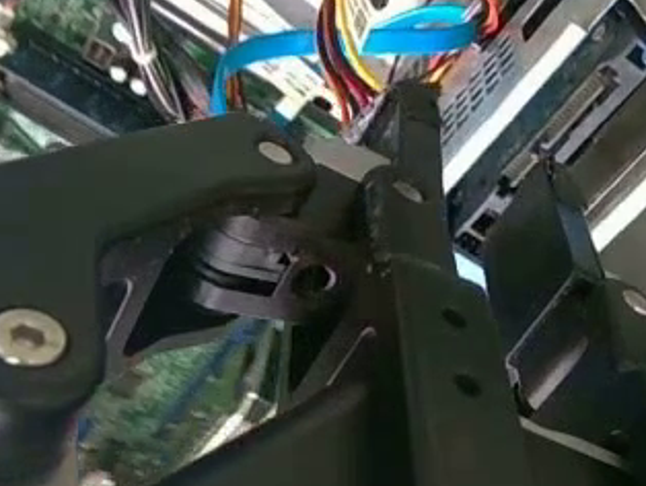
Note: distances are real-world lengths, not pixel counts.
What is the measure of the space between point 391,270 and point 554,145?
0.110 m

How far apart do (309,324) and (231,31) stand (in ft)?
0.711

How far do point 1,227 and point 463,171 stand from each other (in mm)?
140

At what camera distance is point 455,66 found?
258 mm

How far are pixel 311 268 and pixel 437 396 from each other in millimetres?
36

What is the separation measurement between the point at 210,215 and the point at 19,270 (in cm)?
2.8

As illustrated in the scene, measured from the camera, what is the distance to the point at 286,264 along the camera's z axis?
0.107 meters

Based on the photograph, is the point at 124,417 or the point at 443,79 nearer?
the point at 443,79

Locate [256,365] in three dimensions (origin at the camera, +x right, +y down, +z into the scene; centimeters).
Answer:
(-2.8, 5.3, 36.3)

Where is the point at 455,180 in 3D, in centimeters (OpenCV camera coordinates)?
(3.3, -1.6, 20.3)

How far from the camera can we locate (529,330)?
0.423ft

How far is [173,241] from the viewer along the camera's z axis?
97 mm

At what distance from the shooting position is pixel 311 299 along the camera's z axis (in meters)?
0.109

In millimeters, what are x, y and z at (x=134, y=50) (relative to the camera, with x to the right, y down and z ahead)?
(-59, -61, 266)

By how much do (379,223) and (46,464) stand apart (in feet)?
0.173

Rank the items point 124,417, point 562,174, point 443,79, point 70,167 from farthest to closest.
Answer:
point 124,417 > point 443,79 > point 562,174 > point 70,167

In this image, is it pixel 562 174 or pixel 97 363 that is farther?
pixel 562 174

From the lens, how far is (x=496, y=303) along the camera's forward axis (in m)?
0.140

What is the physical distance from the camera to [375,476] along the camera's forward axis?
0.243 feet

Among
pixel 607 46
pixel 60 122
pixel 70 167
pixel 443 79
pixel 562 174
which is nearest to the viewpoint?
pixel 70 167

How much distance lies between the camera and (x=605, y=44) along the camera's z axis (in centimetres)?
18.6

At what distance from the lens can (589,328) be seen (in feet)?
0.381

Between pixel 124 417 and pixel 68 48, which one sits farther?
pixel 124 417
